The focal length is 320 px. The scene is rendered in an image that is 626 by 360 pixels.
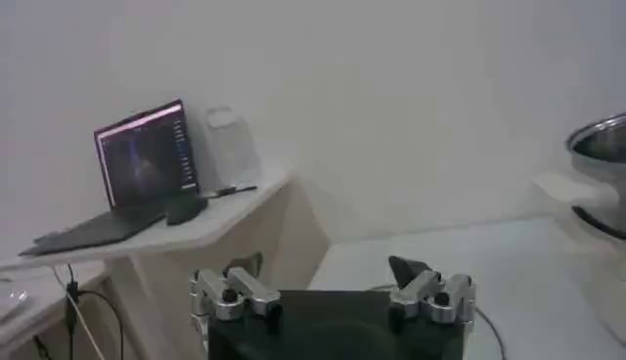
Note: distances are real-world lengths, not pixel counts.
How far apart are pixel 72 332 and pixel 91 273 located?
0.194 metres

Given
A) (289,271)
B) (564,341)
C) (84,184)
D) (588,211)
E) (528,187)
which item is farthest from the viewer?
(84,184)

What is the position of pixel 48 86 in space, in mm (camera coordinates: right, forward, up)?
(-861, 1051, 308)

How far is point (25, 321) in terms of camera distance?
38.93 inches

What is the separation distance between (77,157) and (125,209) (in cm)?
35.9

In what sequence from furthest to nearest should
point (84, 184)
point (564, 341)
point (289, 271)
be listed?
point (84, 184) > point (289, 271) > point (564, 341)

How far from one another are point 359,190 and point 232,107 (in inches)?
15.47

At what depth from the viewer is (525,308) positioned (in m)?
0.450

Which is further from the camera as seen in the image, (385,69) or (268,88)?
(268,88)

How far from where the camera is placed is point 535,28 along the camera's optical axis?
578mm

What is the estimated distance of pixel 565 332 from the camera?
39.7 centimetres

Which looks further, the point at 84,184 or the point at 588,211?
the point at 84,184

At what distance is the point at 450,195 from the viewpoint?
720mm

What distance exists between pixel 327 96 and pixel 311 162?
0.168 m

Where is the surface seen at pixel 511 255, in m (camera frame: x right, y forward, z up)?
(0.357, 0.570, -0.134)

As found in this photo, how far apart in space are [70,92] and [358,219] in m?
0.985

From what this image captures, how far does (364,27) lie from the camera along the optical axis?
68.2cm

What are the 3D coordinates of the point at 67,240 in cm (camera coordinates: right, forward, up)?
(-58.1, 76.3, -14.2)

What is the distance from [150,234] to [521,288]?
65.7cm

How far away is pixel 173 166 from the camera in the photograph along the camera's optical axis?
89.3 cm

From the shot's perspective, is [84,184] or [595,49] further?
[84,184]

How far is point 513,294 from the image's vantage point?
48.2cm

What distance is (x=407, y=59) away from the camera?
0.670m
